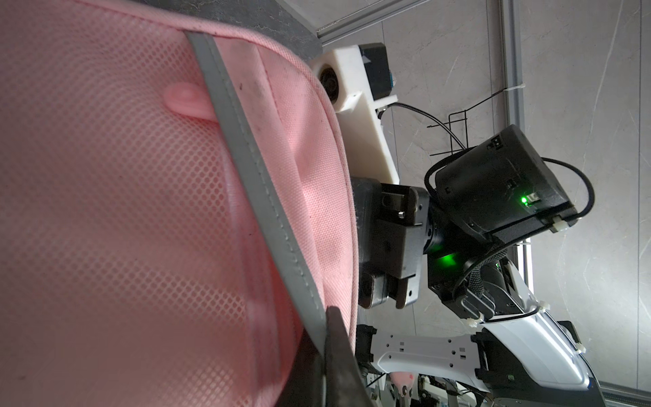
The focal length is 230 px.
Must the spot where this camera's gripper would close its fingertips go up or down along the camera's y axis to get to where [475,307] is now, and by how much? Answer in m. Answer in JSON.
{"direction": "down", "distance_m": 0.043}

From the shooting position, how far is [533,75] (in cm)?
54.3

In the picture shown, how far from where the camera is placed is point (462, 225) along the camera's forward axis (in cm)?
16.9

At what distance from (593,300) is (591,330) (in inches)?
2.99

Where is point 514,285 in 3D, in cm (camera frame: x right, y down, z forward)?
(19.1, 8.6, 22.9)

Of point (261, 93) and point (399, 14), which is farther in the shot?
point (399, 14)

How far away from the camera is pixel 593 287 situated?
0.556 metres

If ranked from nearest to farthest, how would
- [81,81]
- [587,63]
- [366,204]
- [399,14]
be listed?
[81,81], [366,204], [587,63], [399,14]

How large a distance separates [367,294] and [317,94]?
10.4 cm

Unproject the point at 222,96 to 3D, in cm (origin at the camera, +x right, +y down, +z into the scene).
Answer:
(-3.5, -3.1, 7.8)

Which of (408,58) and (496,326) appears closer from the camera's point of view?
(496,326)

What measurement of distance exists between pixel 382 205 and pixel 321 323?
0.243 feet

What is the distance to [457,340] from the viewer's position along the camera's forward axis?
0.385 m

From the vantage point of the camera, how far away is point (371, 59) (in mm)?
135

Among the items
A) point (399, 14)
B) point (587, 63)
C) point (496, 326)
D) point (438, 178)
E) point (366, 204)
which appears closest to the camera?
point (366, 204)

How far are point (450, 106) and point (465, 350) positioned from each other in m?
0.547

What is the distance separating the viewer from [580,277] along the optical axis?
0.564 meters

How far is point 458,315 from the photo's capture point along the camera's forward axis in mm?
208

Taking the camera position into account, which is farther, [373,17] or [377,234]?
[373,17]

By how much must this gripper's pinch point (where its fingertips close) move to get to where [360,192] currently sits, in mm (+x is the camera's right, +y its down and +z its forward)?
(20, -51, 30)

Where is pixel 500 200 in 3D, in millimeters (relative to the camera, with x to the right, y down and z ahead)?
(117, 4, 151)

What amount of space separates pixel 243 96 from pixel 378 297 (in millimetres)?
117

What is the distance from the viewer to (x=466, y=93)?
0.612m

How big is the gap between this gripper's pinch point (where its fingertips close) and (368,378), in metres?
0.875

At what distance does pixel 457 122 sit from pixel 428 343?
0.522 meters

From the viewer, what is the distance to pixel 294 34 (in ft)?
1.861

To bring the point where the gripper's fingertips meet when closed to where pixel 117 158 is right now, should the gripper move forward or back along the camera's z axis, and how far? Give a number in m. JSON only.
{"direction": "back", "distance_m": 0.024}
